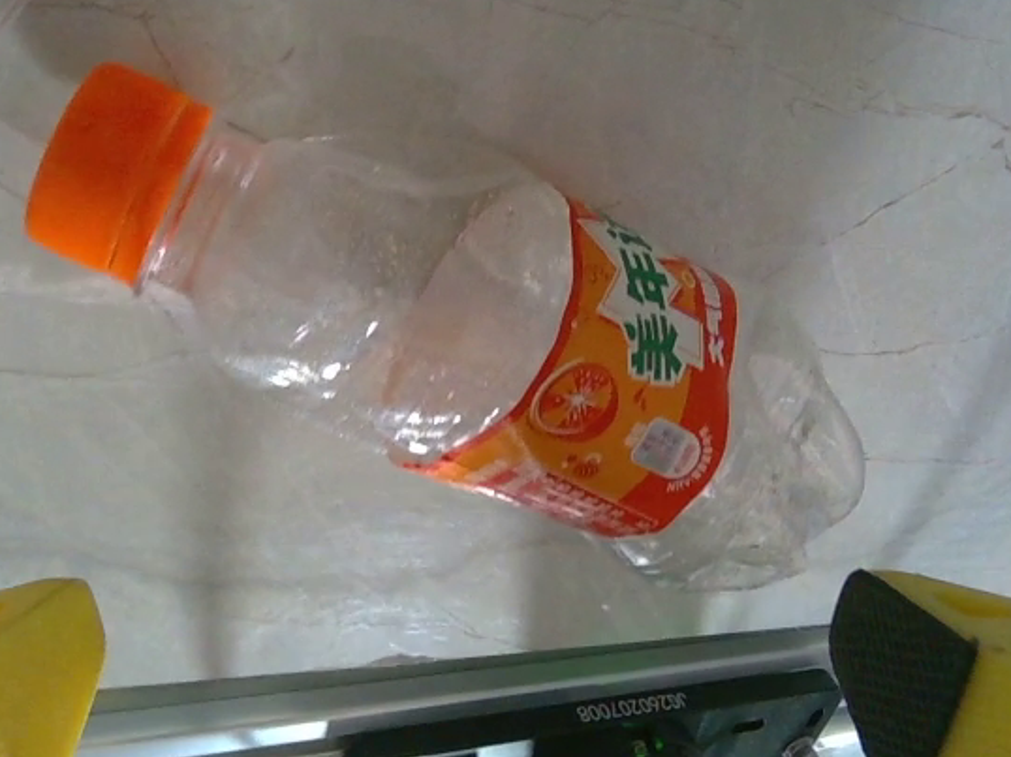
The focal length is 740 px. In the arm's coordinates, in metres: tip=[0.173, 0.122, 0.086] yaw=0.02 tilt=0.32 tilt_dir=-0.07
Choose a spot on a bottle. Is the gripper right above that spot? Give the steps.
Bottle: pixel (465, 361)
Going straight down, the gripper lands at: (406, 471)
Gap right in the image ~ 0.008 m
Gap up in the image ~ 0.023 m
Image right, in the arm's axes = (cos(yaw), sin(yaw)) = (cos(0.02), sin(0.02)) = (1.000, 0.020)
Image up, in the arm's axes = (-sin(yaw), cos(yaw)) = (-0.020, 1.000)
Move = gap right * image right + gap up * image up = 0.008 * (1.000, 0.020) + 0.023 * (-0.020, 1.000) = (0.008, 0.023) m
New position = tip + move = (0.173, 0.122) + (0.008, 0.023) = (0.181, 0.145) m
Distance to move = sqrt(0.008**2 + 0.023**2) = 0.024 m
Lined up (within 0.02 m)? 0.024 >= 0.02, so no
